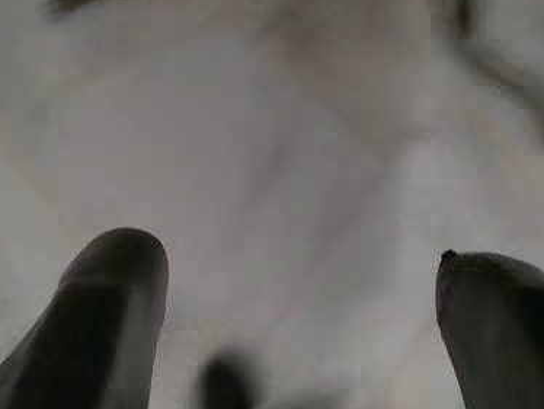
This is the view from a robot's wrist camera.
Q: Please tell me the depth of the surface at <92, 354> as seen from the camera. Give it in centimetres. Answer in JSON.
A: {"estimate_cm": 6.4}
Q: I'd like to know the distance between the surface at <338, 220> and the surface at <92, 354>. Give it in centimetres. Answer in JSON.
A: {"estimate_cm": 63.2}
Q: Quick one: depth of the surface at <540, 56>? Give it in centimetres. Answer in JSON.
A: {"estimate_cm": 85.0}
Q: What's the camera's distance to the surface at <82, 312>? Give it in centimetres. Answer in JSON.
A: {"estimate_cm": 6.9}
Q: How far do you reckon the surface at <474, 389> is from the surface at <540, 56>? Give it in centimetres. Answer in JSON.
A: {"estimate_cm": 87.2}
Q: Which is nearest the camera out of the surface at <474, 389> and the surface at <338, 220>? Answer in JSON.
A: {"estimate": "surface at <474, 389>"}
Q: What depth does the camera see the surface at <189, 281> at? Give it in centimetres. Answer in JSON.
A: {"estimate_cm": 64.2}
